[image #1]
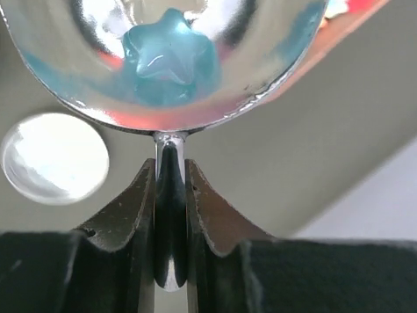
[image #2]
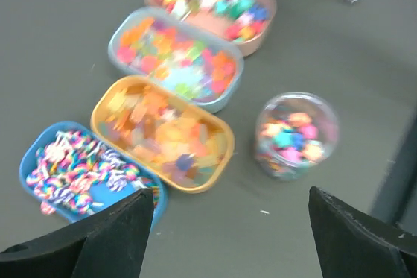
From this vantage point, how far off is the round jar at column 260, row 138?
Estimated at 0.359 m.
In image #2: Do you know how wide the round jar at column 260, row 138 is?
Something like 0.114 m.
